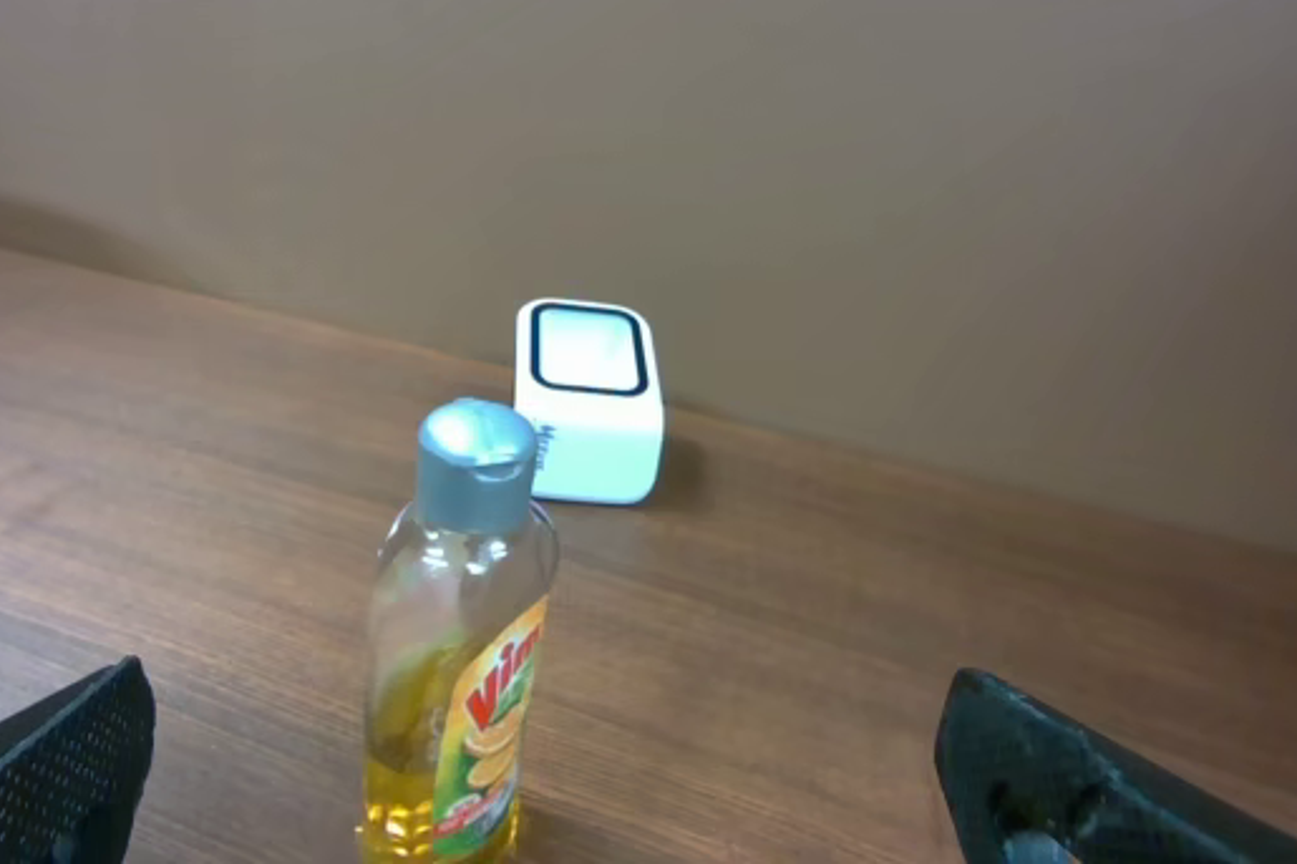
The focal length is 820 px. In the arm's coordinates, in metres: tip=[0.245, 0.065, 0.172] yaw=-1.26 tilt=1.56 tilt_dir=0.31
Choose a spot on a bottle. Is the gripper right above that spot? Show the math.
Bottle: at (472, 547)
Going straight down, the gripper lands: below the picture
Offset right in the picture ≈ -0.013 m
Offset up in the picture ≈ 0.104 m
Picture right, in the arm's axes = (cos(yaw), sin(yaw)) = (cos(-1.26), sin(-1.26)) = (0.306, -0.952)
Picture up, in the arm's axes = (-sin(yaw), cos(yaw)) = (0.952, 0.306)
Move = offset right × picture right + offset up × picture up = -0.013 × (0.306, -0.952) + 0.104 × (0.952, 0.306) = (0.095, 0.044) m
Goal = tip + move = (0.245, 0.065) + (0.095, 0.044) = (0.340, 0.109) m
Length of the move = √(0.095² + 0.044²) = 0.105 m
Lined up (within 0.02 m)? 0.105 ≥ 0.02, so no
